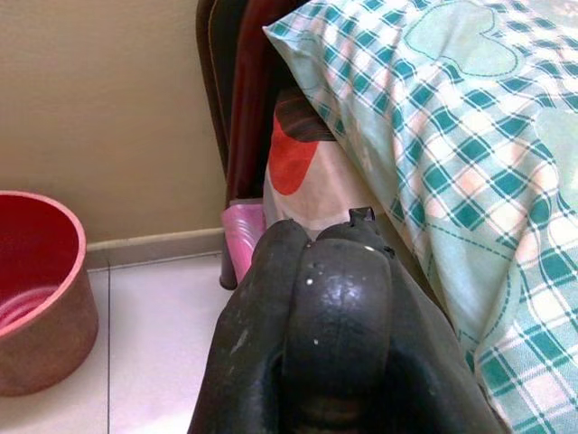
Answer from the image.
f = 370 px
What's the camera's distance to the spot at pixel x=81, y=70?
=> Its depth is about 50 cm.
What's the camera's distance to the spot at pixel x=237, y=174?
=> Its depth is about 56 cm.
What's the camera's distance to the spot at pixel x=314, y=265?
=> Its depth is about 6 cm.
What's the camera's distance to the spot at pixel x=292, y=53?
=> Its depth is about 36 cm.
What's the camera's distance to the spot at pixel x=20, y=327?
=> Its depth is about 49 cm.
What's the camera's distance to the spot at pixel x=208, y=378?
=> Its depth is about 6 cm.
